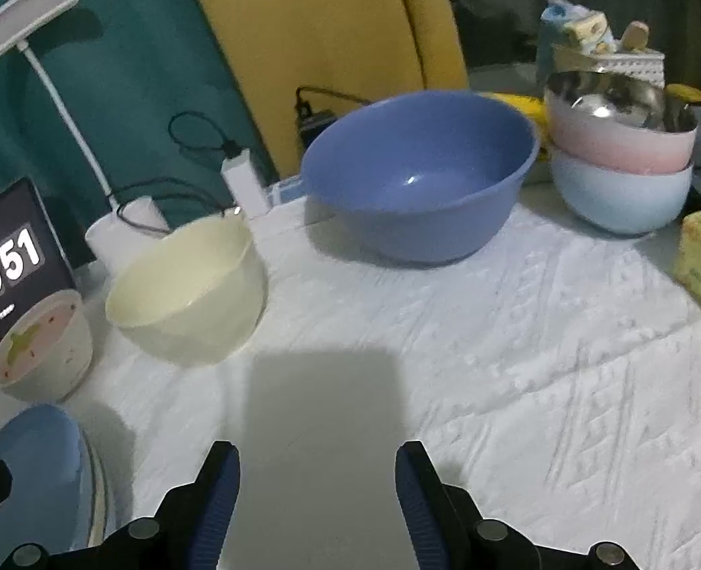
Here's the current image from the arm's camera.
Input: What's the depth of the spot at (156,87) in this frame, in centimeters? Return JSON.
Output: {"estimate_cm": 37.3}
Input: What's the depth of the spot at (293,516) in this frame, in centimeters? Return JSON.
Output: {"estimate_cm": 17.5}
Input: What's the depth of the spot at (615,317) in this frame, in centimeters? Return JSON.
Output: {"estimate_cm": 21.3}
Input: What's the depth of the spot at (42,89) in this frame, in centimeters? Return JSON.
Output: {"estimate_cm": 31.4}
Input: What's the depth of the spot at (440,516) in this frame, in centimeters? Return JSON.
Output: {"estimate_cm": 7.8}
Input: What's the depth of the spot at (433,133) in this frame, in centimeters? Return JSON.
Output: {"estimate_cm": 32.4}
